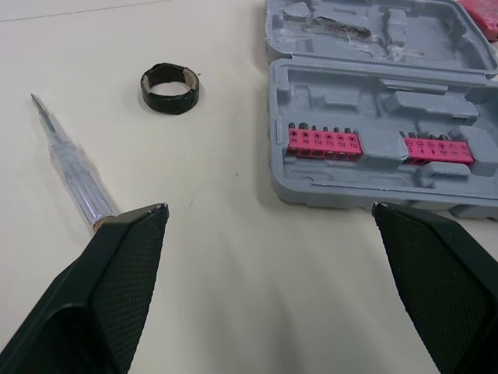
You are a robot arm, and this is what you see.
**Question:** depth of the black tape roll
**Answer:** ~9.2 inches.

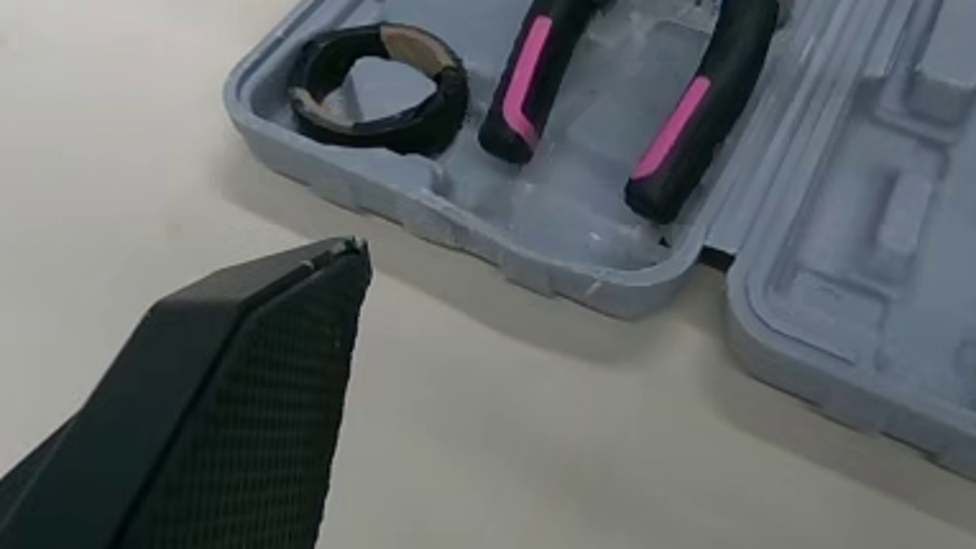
**Question:** depth of the black tape roll
**Answer:** ~9.3 inches.

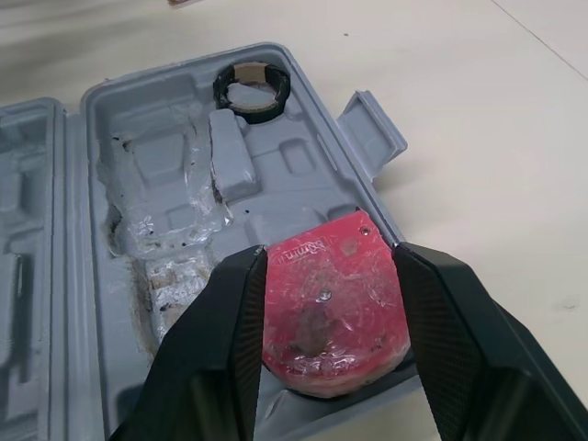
**Question:** depth of the black tape roll
**Answer:** ~8.4 inches.

